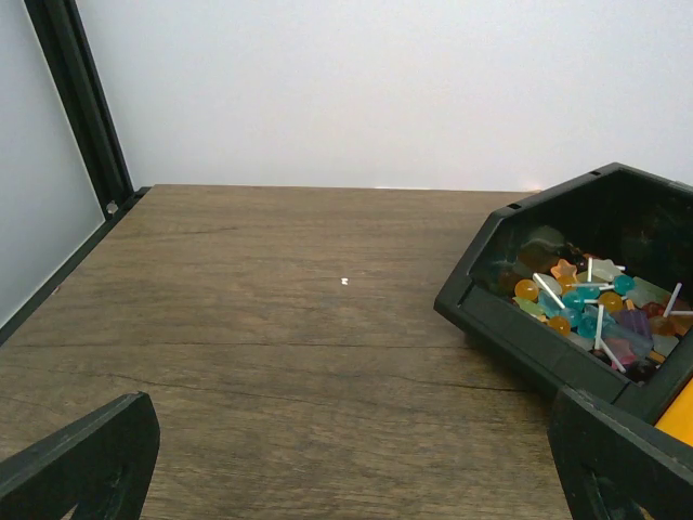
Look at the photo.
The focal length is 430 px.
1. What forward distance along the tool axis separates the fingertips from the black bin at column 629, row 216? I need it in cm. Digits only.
22.2
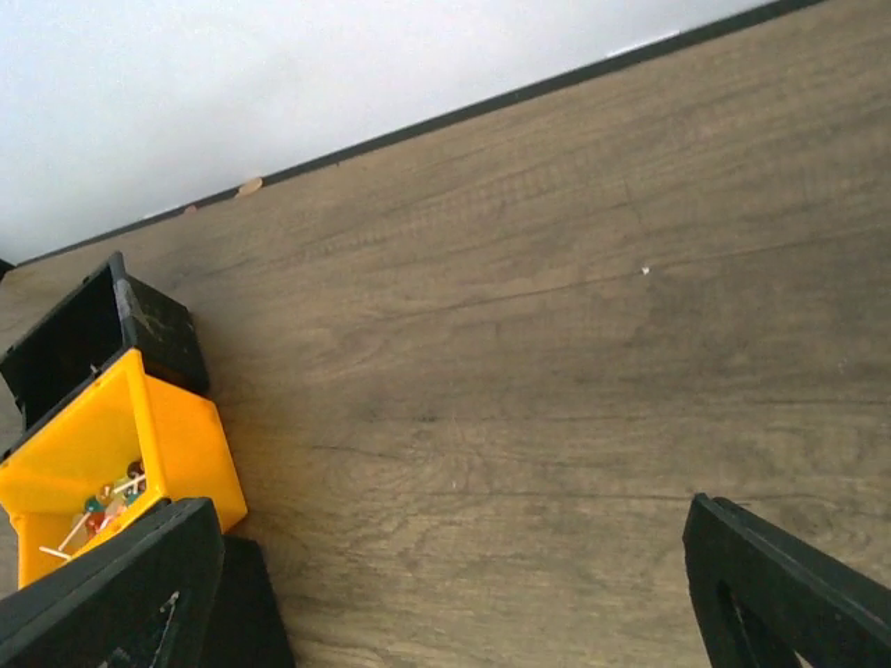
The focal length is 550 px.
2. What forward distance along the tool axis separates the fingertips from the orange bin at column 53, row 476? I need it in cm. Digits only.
23.2
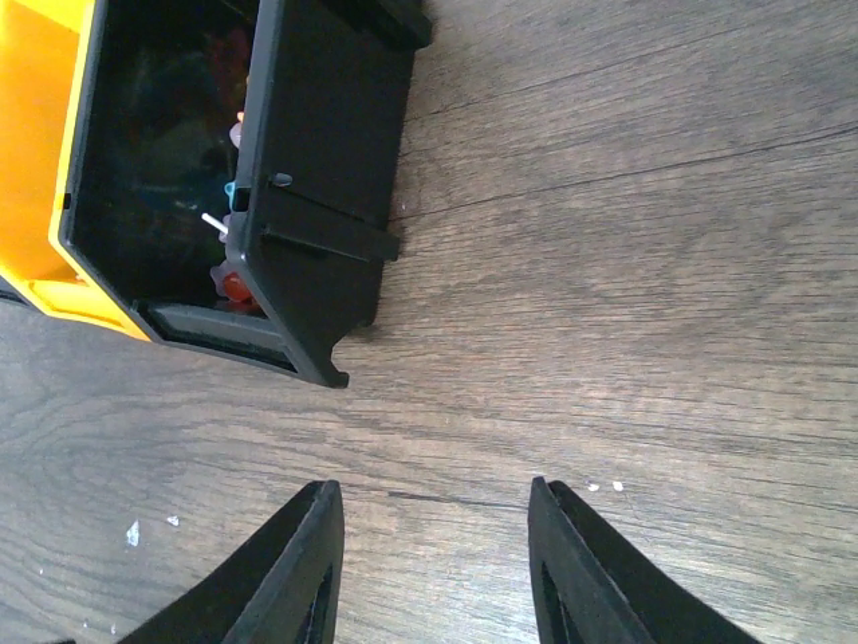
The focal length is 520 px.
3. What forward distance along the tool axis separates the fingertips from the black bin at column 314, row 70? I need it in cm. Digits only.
11.4
